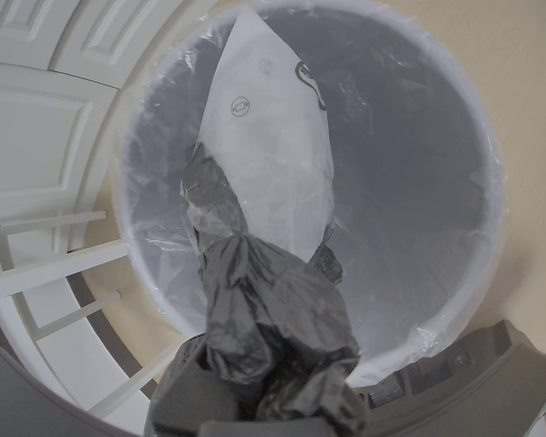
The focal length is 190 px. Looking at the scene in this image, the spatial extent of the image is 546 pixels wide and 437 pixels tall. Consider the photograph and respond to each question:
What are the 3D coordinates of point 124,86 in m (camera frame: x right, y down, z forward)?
(-0.348, -0.309, 0.302)

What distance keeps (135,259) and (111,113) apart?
0.475m

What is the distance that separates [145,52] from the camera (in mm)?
271

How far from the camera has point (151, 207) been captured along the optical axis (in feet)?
0.424

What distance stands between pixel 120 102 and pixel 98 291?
0.906 metres

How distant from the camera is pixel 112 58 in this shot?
0.723ft

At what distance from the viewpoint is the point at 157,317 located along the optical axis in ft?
1.775

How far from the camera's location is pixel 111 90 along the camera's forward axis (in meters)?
0.279

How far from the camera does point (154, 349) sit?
615 mm

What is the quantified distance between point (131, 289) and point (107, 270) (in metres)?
0.183

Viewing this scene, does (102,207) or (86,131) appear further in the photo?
(102,207)

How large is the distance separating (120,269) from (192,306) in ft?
2.207

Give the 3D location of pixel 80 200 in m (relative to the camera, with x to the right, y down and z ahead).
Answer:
(-0.659, -0.044, 0.455)

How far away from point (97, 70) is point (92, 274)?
0.933m

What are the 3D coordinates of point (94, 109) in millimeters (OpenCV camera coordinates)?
(-414, -247, 280)

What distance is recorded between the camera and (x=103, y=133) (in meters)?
0.360

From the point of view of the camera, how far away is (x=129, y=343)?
2.230 ft

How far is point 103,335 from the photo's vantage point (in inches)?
25.44

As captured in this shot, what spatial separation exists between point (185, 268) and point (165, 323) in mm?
583
